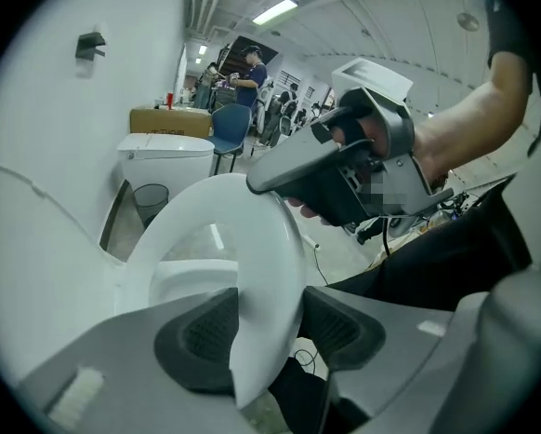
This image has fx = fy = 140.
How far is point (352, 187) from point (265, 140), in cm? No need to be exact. about 379 cm
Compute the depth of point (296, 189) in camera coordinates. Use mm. about 138 mm
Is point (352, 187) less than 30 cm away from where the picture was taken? yep
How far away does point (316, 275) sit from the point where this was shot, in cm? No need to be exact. about 103 cm
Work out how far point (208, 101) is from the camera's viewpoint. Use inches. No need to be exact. about 115 in
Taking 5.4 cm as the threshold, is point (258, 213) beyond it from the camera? yep
